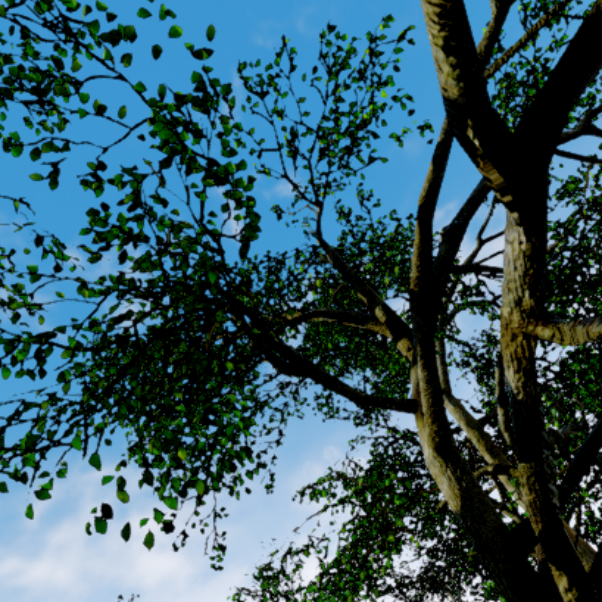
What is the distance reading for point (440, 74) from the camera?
60.9 inches

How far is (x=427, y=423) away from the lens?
4.46 m

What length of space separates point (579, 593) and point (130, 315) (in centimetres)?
408

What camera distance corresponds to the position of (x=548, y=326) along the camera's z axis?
1.94 meters

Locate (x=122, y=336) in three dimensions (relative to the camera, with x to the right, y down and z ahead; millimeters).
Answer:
(-1671, 358, 4447)

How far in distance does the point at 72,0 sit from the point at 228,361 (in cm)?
322

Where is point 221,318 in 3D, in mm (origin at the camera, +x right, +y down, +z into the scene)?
(-755, 194, 4509)

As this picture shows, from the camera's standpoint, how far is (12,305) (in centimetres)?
390

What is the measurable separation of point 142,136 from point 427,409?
11.6ft

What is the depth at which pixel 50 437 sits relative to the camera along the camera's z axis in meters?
3.28

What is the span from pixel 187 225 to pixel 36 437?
212 centimetres

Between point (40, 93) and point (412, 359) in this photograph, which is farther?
point (412, 359)

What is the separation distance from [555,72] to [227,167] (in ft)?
8.19

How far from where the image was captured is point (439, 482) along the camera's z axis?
13.8 ft

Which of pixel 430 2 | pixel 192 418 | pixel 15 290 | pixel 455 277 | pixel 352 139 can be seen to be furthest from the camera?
pixel 455 277

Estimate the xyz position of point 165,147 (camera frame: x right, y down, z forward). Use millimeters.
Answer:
(-987, -1095, 3573)

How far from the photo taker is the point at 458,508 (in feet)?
13.0

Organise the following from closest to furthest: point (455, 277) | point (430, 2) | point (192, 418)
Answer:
1. point (430, 2)
2. point (192, 418)
3. point (455, 277)

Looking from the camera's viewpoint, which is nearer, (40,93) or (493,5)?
(40,93)

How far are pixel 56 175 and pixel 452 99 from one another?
3646 millimetres

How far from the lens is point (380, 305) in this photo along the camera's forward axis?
6166 millimetres

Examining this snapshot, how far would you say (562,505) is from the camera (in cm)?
370

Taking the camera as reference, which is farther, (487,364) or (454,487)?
(487,364)
